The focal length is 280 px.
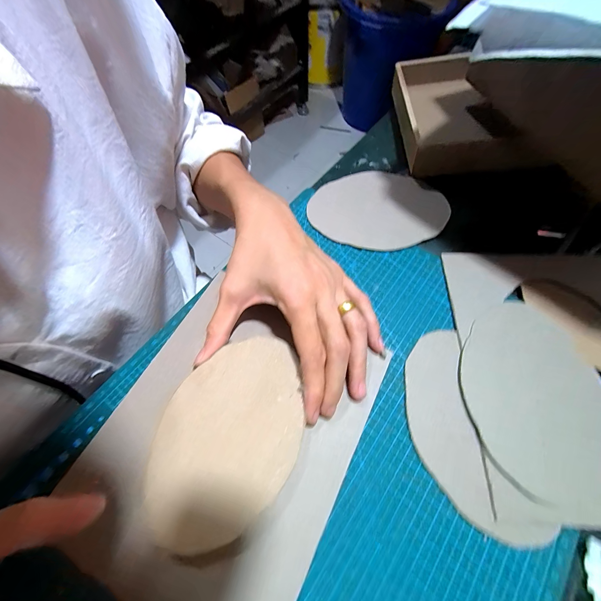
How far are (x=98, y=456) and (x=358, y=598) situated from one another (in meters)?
0.181

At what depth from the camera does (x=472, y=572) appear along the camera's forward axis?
157mm

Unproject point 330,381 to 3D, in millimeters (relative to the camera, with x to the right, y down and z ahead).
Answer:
(20, 53, 182)

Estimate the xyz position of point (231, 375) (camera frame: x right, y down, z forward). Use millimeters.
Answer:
(-49, 53, 195)

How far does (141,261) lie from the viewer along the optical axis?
0.214 m

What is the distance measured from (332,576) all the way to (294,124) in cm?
171.8

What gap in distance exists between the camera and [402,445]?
0.609 ft

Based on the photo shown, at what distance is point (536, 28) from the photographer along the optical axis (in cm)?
15.4

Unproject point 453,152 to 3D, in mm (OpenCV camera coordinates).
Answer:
(152, -147, 274)

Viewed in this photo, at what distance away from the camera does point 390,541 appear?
16.4 cm

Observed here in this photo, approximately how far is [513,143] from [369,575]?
34.7cm

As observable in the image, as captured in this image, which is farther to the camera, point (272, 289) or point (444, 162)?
point (444, 162)

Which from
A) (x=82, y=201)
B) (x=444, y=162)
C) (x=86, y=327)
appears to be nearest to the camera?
(x=82, y=201)

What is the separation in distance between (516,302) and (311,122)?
153.6 centimetres

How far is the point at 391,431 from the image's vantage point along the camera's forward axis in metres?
0.190

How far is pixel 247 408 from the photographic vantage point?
18.5cm

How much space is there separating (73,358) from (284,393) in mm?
159

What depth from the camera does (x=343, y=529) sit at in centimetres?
16.7

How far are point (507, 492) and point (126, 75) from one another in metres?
0.375

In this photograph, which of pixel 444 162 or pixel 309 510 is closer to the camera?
pixel 309 510

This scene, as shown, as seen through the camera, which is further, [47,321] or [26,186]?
[47,321]

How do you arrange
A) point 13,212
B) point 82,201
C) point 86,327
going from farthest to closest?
point 86,327 > point 82,201 > point 13,212

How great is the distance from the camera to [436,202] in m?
0.272
